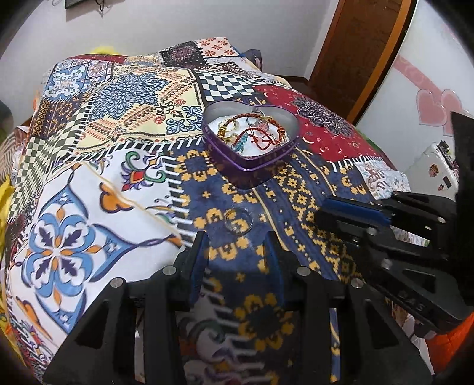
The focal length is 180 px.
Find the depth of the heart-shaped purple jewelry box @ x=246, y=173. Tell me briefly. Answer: The distance from the camera to the heart-shaped purple jewelry box @ x=246, y=173 is 14.2 cm.
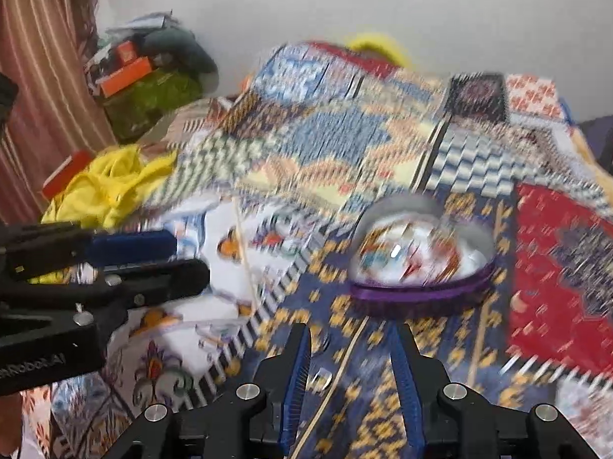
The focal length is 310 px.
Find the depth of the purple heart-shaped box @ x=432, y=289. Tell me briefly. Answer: The distance from the camera to the purple heart-shaped box @ x=432, y=289 is 16.7 cm.
